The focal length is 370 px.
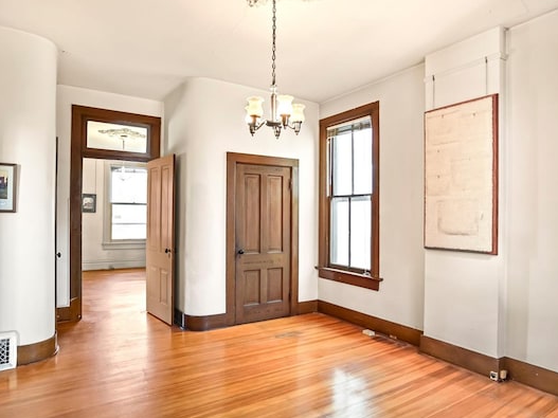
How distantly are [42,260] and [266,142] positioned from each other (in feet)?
10.1

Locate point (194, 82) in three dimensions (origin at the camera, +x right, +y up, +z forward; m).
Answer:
(-1.09, 1.63, 4.72)

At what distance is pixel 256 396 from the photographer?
2972mm

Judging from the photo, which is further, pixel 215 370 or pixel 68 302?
pixel 68 302

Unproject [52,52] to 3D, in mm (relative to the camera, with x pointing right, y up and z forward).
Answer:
(-2341, 1617, 3737)

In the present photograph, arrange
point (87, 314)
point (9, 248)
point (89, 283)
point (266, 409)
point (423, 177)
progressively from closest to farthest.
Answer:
point (266, 409) → point (9, 248) → point (423, 177) → point (87, 314) → point (89, 283)

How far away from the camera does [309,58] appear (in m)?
4.11

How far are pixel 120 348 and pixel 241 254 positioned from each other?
6.04 feet

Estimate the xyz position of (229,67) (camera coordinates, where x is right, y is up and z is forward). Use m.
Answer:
(-0.60, 1.68, 4.37)

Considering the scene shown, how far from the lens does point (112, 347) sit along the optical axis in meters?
4.00

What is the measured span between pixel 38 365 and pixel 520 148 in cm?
491

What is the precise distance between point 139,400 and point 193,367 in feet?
2.33

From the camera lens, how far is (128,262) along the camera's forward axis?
10.1 meters

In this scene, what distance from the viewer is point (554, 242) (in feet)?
10.4

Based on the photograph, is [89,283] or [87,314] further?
[89,283]

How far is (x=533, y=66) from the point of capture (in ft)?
10.9

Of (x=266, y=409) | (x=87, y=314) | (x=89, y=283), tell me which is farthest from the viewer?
(x=89, y=283)

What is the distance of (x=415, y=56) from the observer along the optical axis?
4.06 meters

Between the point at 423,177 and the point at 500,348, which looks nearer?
the point at 500,348

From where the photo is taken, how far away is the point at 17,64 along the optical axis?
3.46 m

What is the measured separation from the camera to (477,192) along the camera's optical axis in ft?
11.6

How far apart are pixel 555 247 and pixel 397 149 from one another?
193 cm

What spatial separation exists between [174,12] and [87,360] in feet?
11.1
